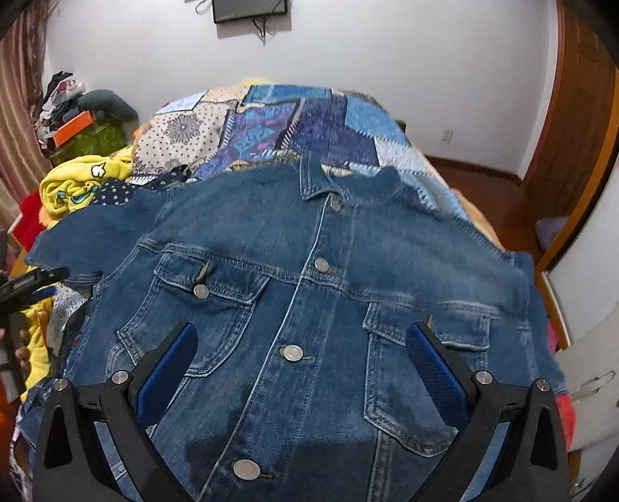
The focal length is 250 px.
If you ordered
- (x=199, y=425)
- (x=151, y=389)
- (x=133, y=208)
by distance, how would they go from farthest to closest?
1. (x=133, y=208)
2. (x=199, y=425)
3. (x=151, y=389)

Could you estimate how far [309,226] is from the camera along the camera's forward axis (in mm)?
295

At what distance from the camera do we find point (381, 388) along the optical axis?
0.548ft

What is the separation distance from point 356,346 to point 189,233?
22.5cm

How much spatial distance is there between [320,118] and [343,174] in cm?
23.2

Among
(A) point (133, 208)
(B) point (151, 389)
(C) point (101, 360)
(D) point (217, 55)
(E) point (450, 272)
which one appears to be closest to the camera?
(B) point (151, 389)

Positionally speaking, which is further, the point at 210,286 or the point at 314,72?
the point at 314,72

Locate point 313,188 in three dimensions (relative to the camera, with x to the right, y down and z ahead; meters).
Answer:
(0.005, -0.084, 0.327)

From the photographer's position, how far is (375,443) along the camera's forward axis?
12.5 centimetres

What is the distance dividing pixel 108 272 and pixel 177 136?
418 mm

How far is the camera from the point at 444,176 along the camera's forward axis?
4.762ft

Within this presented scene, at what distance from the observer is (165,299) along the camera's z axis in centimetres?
21.8

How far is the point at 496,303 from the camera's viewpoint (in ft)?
0.682

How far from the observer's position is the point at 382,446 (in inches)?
4.81

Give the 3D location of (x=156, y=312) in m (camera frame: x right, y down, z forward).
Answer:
(-0.153, 0.061, 0.208)

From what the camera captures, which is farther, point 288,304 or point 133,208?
point 133,208

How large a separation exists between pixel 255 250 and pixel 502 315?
282 mm

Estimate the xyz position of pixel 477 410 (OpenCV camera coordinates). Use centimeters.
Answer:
(5.1, 4.6, 4.9)

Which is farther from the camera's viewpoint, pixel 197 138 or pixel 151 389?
pixel 197 138

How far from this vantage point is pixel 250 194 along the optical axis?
312 millimetres

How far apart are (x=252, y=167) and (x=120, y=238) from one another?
0.800 ft

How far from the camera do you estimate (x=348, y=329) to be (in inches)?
8.34

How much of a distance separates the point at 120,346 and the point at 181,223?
0.172 metres
